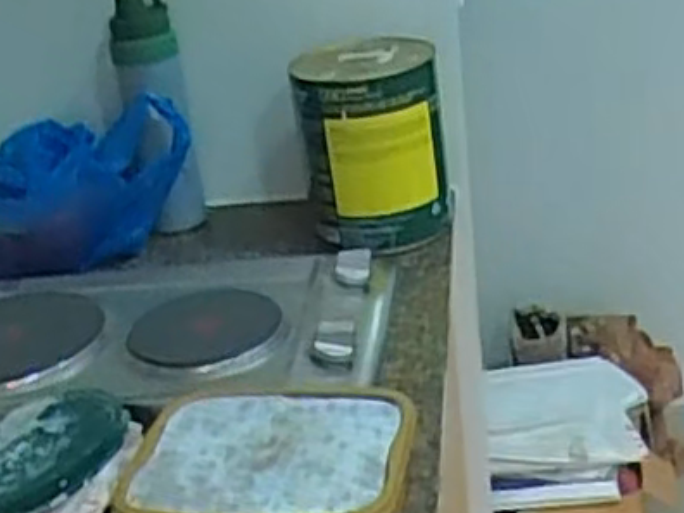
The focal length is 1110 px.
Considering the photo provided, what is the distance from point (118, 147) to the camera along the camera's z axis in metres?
1.28

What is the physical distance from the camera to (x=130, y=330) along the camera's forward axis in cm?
114.8

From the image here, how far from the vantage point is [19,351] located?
43.53 inches

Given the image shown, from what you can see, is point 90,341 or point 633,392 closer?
point 90,341

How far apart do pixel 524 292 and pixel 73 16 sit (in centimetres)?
114.8

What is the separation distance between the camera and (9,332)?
1.12 meters

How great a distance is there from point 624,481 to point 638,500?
41 millimetres

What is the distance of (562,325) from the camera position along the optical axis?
2251mm

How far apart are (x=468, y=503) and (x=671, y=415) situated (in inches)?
28.18

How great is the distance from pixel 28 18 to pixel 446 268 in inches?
23.29

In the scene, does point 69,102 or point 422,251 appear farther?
point 69,102

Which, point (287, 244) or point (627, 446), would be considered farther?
point (627, 446)

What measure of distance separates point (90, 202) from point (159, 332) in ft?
0.71

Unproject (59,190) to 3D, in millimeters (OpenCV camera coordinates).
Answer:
(-322, -75, 1279)

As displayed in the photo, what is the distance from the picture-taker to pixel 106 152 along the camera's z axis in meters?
1.28

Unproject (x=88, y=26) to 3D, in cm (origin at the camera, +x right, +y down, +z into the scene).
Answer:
(-29.9, -27.2, 132.1)

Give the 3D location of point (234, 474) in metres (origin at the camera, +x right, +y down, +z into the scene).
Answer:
(-0.077, 0.155, 0.794)

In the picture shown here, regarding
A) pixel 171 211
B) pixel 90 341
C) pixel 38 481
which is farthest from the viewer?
pixel 171 211

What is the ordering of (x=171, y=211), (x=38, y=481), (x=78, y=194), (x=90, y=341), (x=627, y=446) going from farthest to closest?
(x=627, y=446) > (x=171, y=211) > (x=78, y=194) > (x=90, y=341) > (x=38, y=481)

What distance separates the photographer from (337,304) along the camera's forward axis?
1119 mm

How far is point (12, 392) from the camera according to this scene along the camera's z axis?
1.05 m

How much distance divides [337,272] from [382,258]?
0.11 m

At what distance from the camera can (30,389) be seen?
103.6 centimetres
